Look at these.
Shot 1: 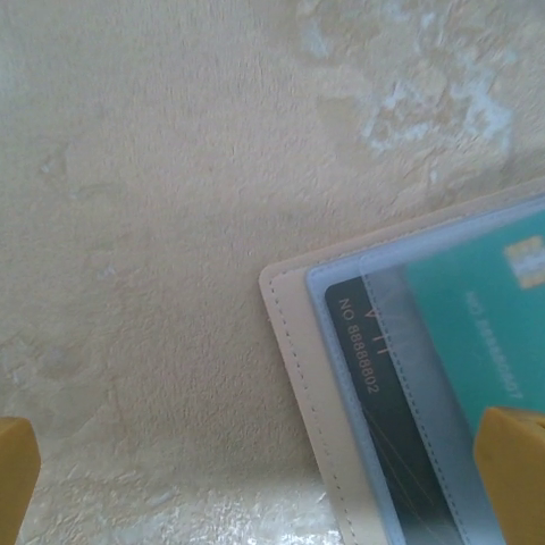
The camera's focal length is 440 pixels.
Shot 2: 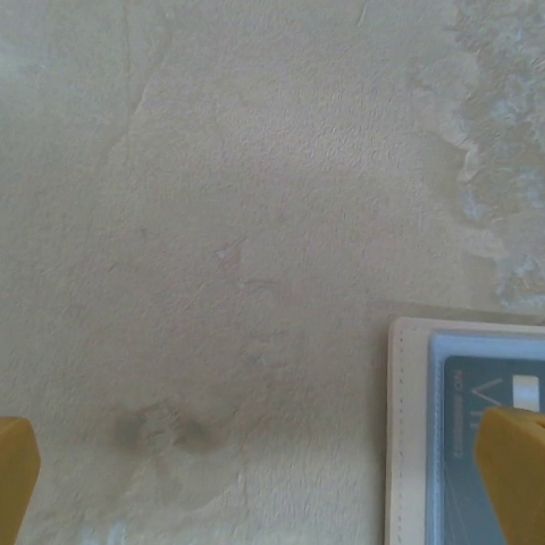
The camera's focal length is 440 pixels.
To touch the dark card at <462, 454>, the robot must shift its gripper 6.5 cm right, 3.8 cm down and 2.7 cm forward.
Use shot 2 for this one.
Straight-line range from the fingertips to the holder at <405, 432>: 6.8 cm.
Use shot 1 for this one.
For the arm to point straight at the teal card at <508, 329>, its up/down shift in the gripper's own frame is 0.6 cm up.
